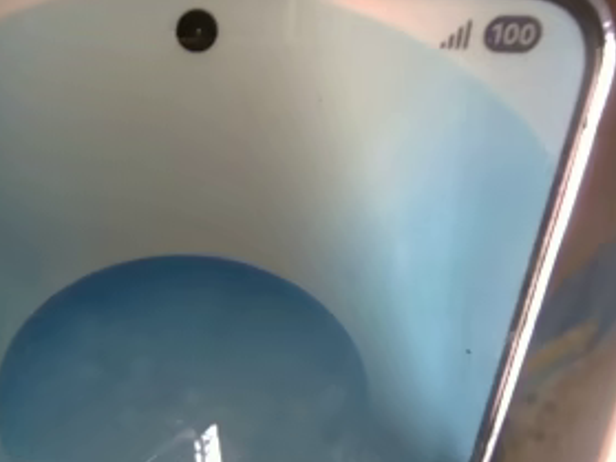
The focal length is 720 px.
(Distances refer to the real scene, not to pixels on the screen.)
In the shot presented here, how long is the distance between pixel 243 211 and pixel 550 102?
2.7 cm

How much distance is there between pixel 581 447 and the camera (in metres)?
2.300

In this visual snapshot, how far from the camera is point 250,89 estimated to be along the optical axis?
61 millimetres

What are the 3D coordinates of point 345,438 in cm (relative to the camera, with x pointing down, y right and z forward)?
(2.2, 0.4, 7.7)

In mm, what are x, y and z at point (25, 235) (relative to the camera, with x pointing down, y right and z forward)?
(0, -26, 63)

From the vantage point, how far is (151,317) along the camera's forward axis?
0.222 feet

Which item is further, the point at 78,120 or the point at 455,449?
the point at 455,449

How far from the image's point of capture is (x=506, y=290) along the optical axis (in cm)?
7.3

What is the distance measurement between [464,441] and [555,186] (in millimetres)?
29

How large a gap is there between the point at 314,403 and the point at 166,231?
0.96 inches

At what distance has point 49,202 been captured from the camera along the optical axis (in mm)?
62

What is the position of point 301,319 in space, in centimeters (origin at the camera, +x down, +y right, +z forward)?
(0.9, -0.1, 7.1)

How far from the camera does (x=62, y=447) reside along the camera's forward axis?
72 mm

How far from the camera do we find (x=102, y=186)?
2.45 inches

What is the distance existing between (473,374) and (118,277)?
3.8 cm

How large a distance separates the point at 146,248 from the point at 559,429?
2557 millimetres

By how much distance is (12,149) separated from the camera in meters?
0.060

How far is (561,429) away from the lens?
7.874ft
